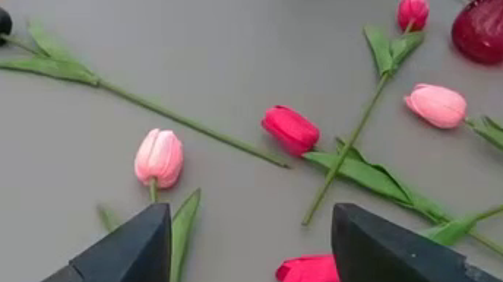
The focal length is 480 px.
How long is the pink artificial tulip @ (436, 103), measured along its longest visible side? (in inches) Leave out the unit. 1.8
Let's figure out how wide the pink artificial tulip @ (436, 103) is. (in inches) Leave out the unit. 1.2
Where along the depth axis is the pink artificial tulip @ (436, 103), counting from the camera? (in inches) Leave out the unit. 15.7
Find the distance between the green stem @ (106, 85) and the camera. (in inches) Leave out the unit. 16.4
